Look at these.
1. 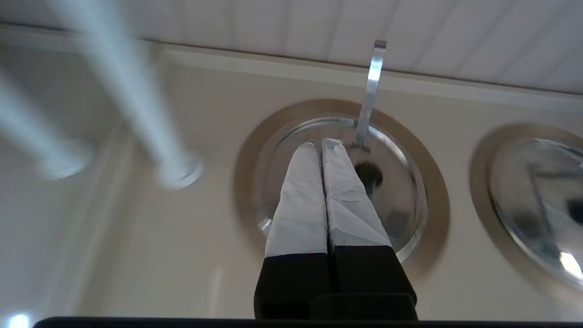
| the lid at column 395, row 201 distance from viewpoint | 429 mm |
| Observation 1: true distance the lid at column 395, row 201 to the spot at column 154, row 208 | 333 mm |
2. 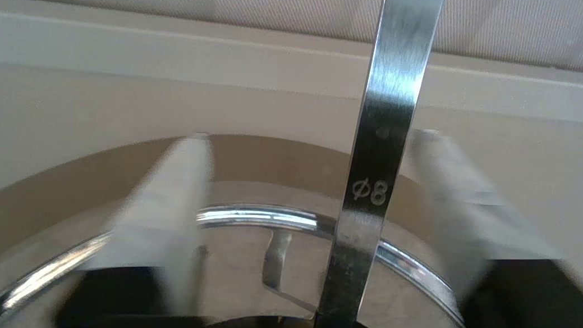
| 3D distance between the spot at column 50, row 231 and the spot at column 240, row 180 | 78 mm |
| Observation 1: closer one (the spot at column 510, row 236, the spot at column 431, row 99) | the spot at column 510, row 236 |
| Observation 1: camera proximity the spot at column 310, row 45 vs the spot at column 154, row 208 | the spot at column 154, row 208 |
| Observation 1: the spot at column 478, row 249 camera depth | 403 mm |
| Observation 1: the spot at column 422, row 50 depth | 487 mm |
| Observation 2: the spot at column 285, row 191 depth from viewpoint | 167 mm |
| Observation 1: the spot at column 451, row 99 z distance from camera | 533 mm |
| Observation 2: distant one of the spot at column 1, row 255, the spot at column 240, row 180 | the spot at column 240, row 180 |
